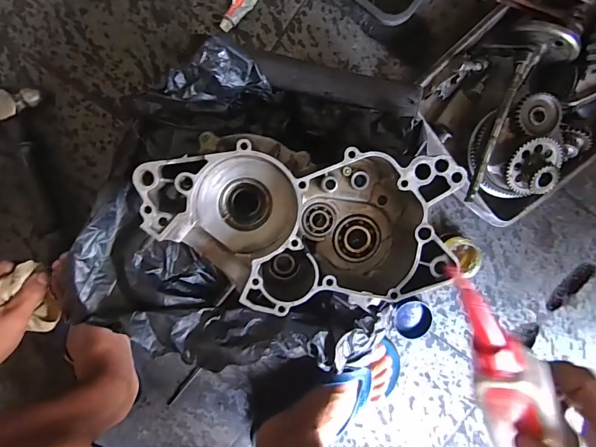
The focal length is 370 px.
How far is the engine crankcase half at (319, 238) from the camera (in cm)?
36.6
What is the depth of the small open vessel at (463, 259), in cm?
55.5
